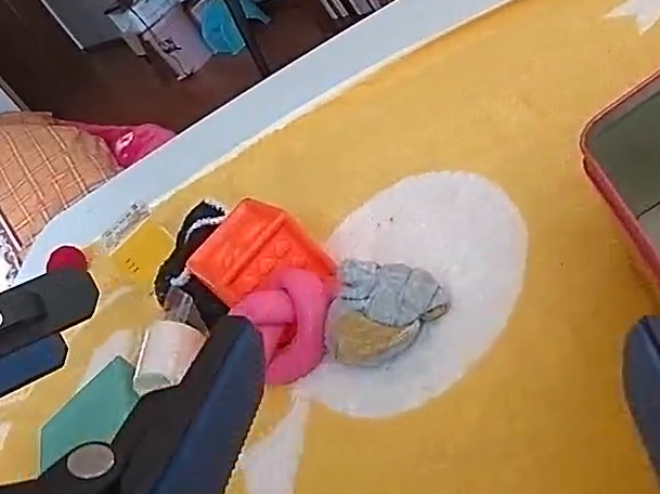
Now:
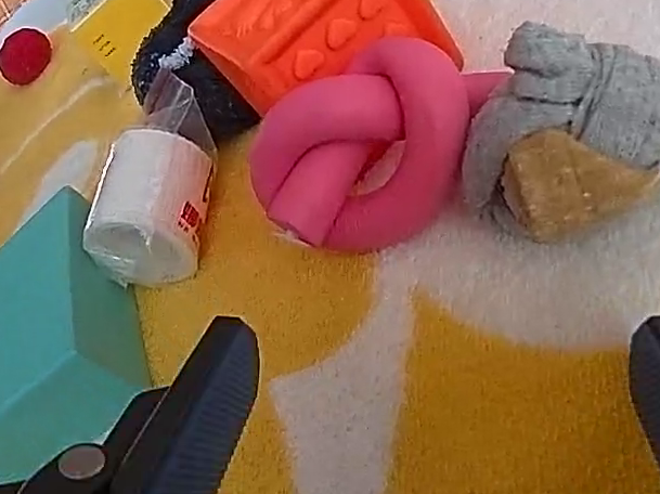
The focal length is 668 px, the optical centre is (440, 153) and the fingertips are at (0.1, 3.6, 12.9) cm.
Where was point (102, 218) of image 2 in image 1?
[144, 372]
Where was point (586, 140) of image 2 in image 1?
[368, 316]
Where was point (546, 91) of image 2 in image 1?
[352, 294]
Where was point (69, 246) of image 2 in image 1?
[126, 390]
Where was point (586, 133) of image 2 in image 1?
[368, 313]
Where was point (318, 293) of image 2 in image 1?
[263, 404]
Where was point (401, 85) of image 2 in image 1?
[292, 294]
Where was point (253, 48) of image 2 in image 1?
[220, 276]
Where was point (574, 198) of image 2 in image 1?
[362, 343]
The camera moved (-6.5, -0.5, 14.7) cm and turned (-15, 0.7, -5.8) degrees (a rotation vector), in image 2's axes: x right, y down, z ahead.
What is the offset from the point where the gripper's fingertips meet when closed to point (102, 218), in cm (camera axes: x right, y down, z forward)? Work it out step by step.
In image 1: (144, 372)
Lens distortion: too large to triangulate
Depth by eye ≈ 18.2 cm
Right of the camera ≈ -10.2 cm
Down from the camera ≈ 2.0 cm
Offset = (right, down, depth) - fingertips = (-10.2, 2.0, 18.2) - (0.1, 3.6, 12.9) = (-10.3, -1.6, 5.3) cm
Between the fingers? no
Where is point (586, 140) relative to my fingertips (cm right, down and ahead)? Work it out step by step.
In image 1: (368, 316)
Lens distortion: small
Without the rotation = (368, 316) rotated by (15, -0.7, 5.8) degrees = (355, 130)
Parallax in x = 355 - 586 = -231 px
Pixels from centre = 355 - 440 = -85 px
Depth = (focal length · move right - pixels from centre · move ahead) / parallax = (668 · (-6.5) - (-85) · 14.7) / (-231) = (-4342 - (-1249.5)) / (-231) = -3092.5 / (-231) = 13.4 cm
Right of the camera = (x - centre x) · depth / focal length = (586 - 440) · 13.4 / 668 = 2.9 cm
Down from the camera = (y - centre y) · depth / focal length = (140 - 153) · 13.4 / 668 = -0.3 cm
Offset = (right, down, depth) - fingertips = (2.9, -0.3, 13.4) - (0.1, 3.6, 12.9) = (2.8, -3.9, 0.5) cm
Between the fingers? no
